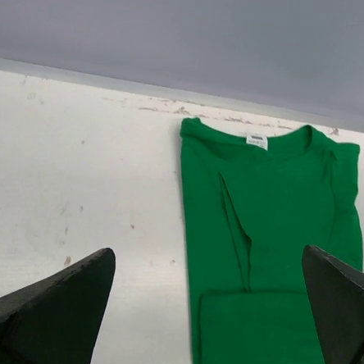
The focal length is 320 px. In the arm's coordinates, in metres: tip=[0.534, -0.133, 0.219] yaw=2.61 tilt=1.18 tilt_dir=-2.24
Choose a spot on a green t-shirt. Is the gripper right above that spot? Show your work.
Green t-shirt: pixel (275, 213)
Going straight down, the gripper lands at: (156, 281)
Gap right in the picture ~ 0.139 m
Gap up in the picture ~ 0.084 m
Picture right, in the arm's axes = (cos(yaw), sin(yaw)) = (cos(2.61), sin(2.61)) = (-0.862, 0.507)
Picture up, in the arm's axes = (-sin(yaw), cos(yaw)) = (-0.507, -0.862)
Move = gap right * picture right + gap up * picture up = 0.139 * (-0.862, 0.507) + 0.084 * (-0.507, -0.862) = (-0.162, -0.002) m
New position = tip + move = (0.534, -0.133) + (-0.162, -0.002) = (0.372, -0.135) m
Length of the move = sqrt((-0.162)**2 + (-0.002)**2) = 0.162 m
Lined up (within 0.02 m)? 0.162 >= 0.02, so no
